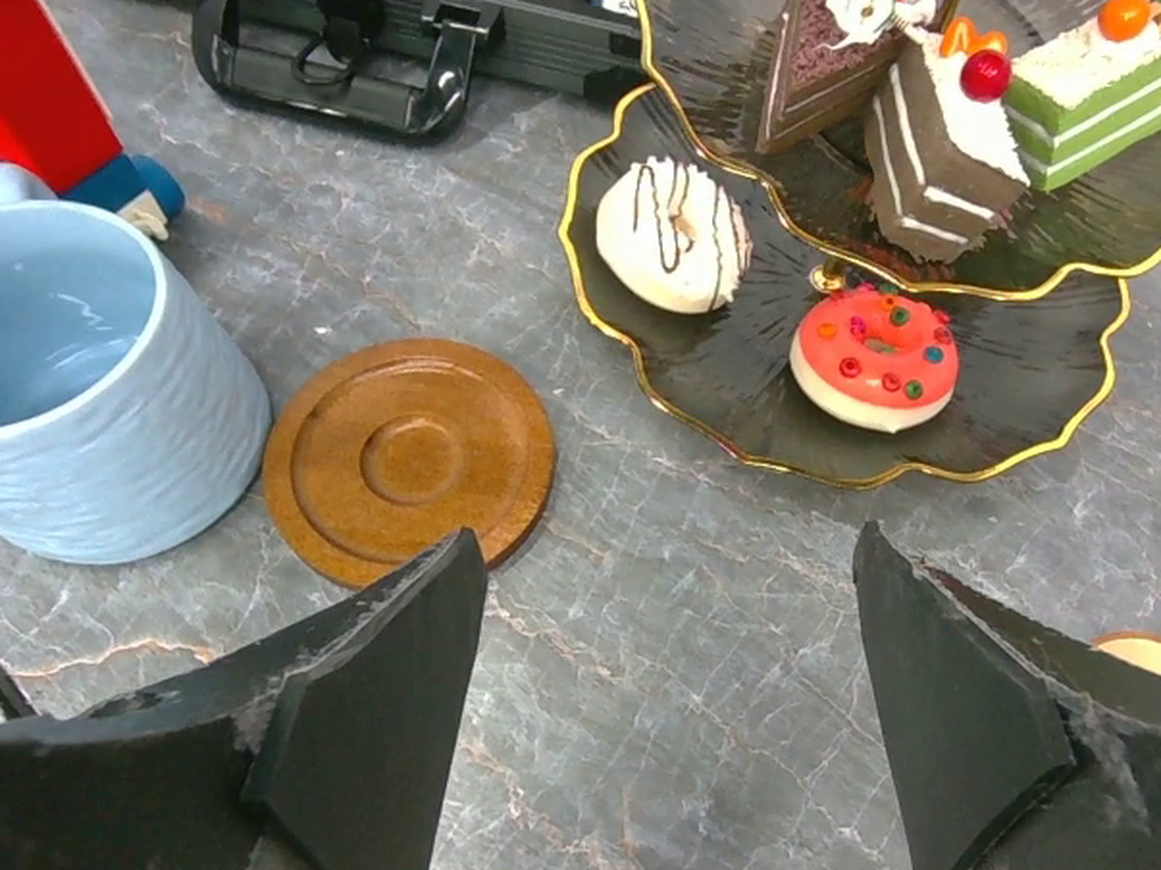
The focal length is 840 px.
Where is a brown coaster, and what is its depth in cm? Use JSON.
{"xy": [412, 451], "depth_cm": 32.7}
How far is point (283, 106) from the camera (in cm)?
40.1
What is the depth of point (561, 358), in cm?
36.1
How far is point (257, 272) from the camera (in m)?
0.367
